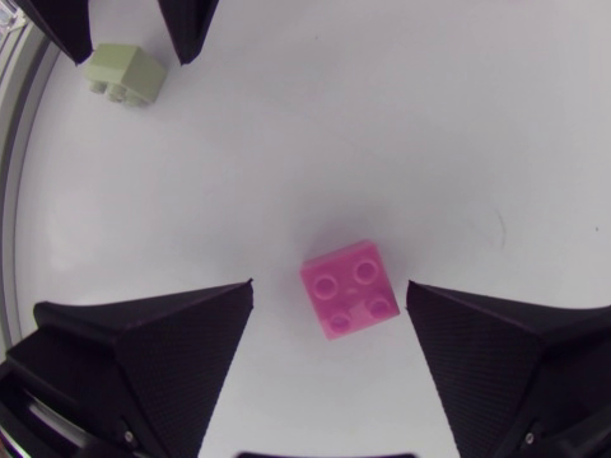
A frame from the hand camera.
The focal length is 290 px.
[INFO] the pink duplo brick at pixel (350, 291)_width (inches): 1.2
